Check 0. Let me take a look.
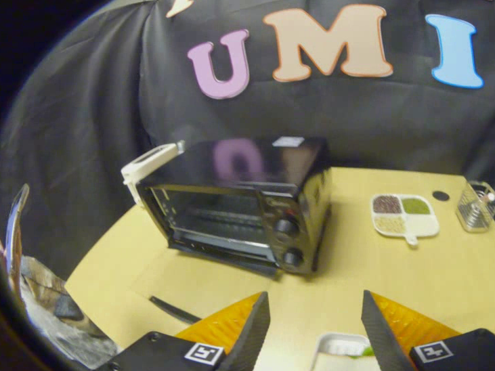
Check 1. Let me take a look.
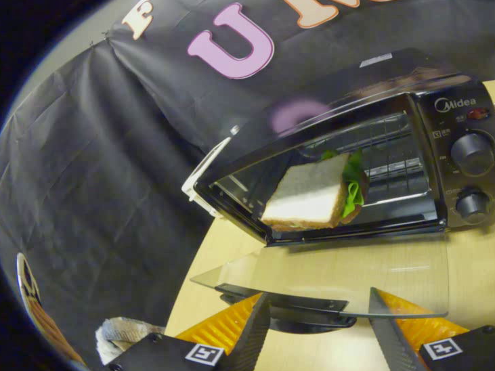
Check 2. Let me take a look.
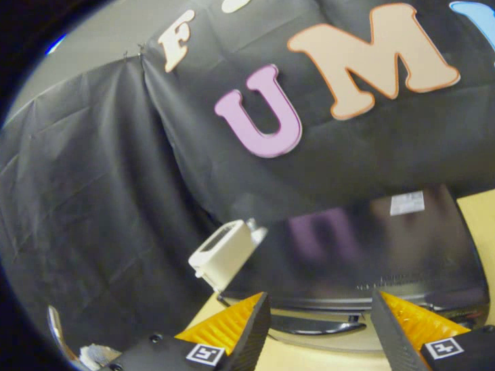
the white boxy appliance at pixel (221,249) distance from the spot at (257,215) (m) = 0.320
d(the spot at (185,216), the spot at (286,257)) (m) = 0.684
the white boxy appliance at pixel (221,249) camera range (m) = 0.577
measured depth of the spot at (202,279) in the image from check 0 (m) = 0.386
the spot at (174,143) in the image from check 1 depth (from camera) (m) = 0.910
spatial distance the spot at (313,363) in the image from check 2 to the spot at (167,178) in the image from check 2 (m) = 0.852
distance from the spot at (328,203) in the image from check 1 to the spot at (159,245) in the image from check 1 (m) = 0.780
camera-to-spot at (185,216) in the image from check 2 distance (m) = 0.893
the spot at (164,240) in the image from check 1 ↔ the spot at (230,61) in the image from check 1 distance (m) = 0.769
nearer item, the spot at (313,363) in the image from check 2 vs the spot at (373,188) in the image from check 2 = spot at (313,363) in the image from check 2
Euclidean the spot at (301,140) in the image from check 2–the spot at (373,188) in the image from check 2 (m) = 0.267
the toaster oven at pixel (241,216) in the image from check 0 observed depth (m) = 0.484
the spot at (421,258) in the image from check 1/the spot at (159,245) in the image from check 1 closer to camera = spot at (421,258) in the image from check 1
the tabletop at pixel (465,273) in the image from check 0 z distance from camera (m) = 0.221
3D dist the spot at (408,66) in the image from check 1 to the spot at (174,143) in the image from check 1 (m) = 0.896
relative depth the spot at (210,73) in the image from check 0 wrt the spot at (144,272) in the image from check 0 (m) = 0.313
